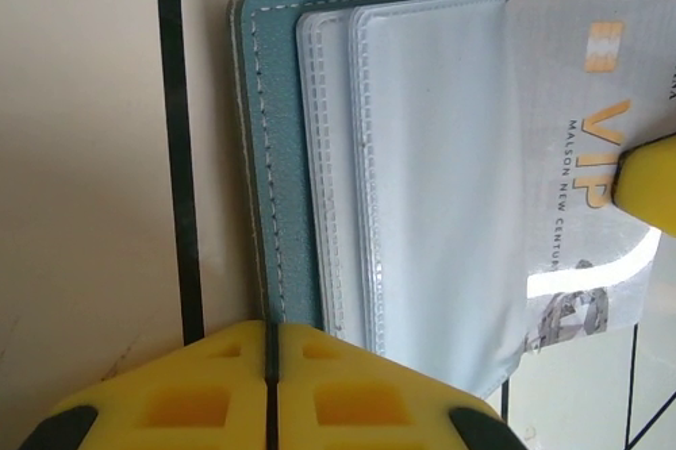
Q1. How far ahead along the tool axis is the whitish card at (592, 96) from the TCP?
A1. Looks like 5 centimetres.

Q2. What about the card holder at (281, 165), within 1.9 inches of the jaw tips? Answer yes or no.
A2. yes

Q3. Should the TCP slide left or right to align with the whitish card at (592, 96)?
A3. Right.

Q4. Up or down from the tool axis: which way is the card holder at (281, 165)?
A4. Move up.

